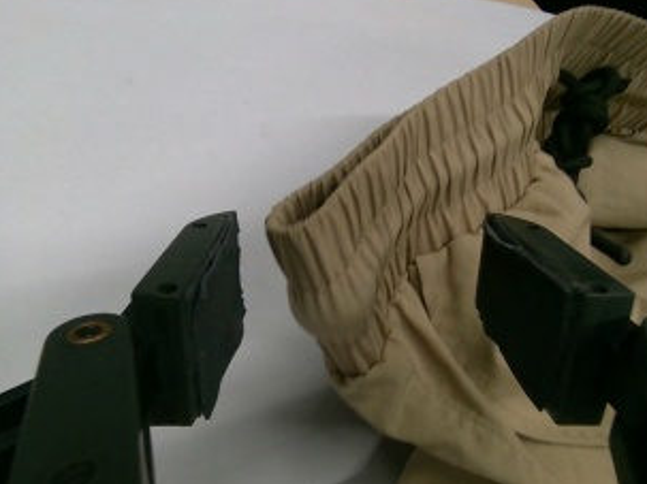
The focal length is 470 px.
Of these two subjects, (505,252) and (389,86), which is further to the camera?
(389,86)

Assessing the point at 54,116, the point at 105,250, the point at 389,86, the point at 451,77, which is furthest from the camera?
the point at 451,77

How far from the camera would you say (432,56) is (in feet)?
1.062

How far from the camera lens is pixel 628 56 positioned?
19.1cm

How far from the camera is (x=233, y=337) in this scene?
9.5 centimetres

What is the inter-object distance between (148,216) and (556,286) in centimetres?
14.4

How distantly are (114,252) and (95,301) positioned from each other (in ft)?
0.063

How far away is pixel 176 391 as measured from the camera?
0.074 metres

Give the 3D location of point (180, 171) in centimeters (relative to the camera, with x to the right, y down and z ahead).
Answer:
(-5.9, -2.9, 19.1)

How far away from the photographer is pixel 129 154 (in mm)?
186

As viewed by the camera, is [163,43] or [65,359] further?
[163,43]

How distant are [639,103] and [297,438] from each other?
203 millimetres

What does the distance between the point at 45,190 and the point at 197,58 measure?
0.106 m

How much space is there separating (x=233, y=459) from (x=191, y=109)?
0.489ft

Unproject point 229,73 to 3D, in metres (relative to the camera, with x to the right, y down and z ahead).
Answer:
(-0.048, -0.086, 0.235)

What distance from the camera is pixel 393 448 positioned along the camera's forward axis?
0.162m

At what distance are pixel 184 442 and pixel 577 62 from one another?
0.206 meters

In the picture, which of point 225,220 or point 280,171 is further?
point 280,171

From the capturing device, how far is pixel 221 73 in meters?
0.233

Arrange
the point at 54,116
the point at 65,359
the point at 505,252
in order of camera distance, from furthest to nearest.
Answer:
1. the point at 54,116
2. the point at 505,252
3. the point at 65,359

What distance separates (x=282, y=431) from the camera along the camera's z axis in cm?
15.1

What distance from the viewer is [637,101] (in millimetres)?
203

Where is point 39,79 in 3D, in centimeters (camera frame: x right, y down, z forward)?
(-11.6, -6.7, 19.0)
